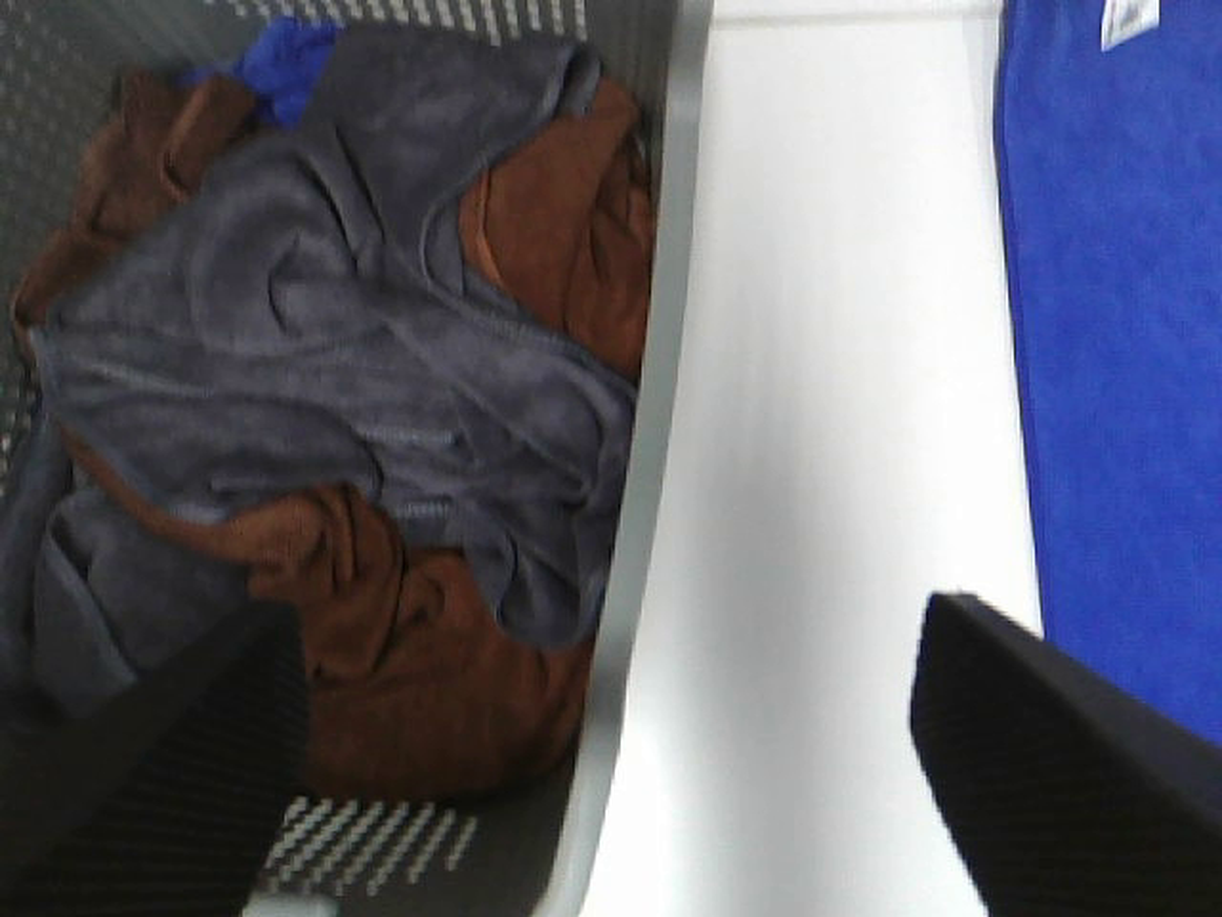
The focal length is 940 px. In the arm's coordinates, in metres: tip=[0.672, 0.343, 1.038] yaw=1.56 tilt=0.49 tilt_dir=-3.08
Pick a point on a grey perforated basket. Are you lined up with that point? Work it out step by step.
Grey perforated basket: pixel (510, 854)
Spot straight below the gripper: (614, 592)
Offset right in the image ≈ -0.033 m
Offset up in the image ≈ -0.089 m
Image right, in the arm's axes = (cos(yaw), sin(yaw)) = (cos(1.56), sin(1.56)) = (0.011, 1.000)
Image up, in the arm's axes = (-sin(yaw), cos(yaw)) = (-1.000, 0.011)
Move = offset right × image right + offset up × image up = -0.033 × (0.011, 1.000) + (-0.089) × (-1.000, 0.011) = (0.089, -0.034) m
New position = tip + move = (0.672, 0.343) + (0.089, -0.034) = (0.761, 0.309) m
Length of the move = √(0.089² + (-0.034)²) = 0.095 m
Lined up (within 0.02 m)? 0.095 ≥ 0.02, so no
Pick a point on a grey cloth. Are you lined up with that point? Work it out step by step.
Grey cloth: pixel (294, 335)
Spot straight below the gripper: (614, 592)
Offset right in the image ≈ -0.131 m
Offset up in the image ≈ 0.096 m
Image right, in the arm's axes = (cos(yaw), sin(yaw)) = (cos(1.56), sin(1.56)) = (0.011, 1.000)
Image up, in the arm's axes = (-sin(yaw), cos(yaw)) = (-1.000, 0.011)
Move = offset right × image right + offset up × image up = -0.131 × (0.011, 1.000) + 0.096 × (-1.000, 0.011) = (-0.097, -0.130) m
New position = tip + move = (0.672, 0.343) + (-0.097, -0.130) = (0.575, 0.213) m
Length of the move = √((-0.097)² + (-0.130)²) = 0.162 m
Lined up (within 0.02 m)? 0.162 ≥ 0.02, so no
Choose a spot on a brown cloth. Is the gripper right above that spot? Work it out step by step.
Brown cloth: pixel (554, 224)
Spot straight below the gripper: (614, 592)
Offset right in the image ≈ -0.027 m
Offset up in the image ≈ 0.144 m
Image right, in the arm's axes = (cos(yaw), sin(yaw)) = (cos(1.56), sin(1.56)) = (0.011, 1.000)
Image up, in the arm's axes = (-sin(yaw), cos(yaw)) = (-1.000, 0.011)
Move = offset right × image right + offset up × image up = -0.027 × (0.011, 1.000) + 0.144 × (-1.000, 0.011) = (-0.144, -0.025) m
New position = tip + move = (0.672, 0.343) + (-0.144, -0.025) = (0.528, 0.318) m
Length of the move = √((-0.144)² + (-0.025)²) = 0.146 m
Lined up (within 0.02 m)? 0.146 ≥ 0.02, so no
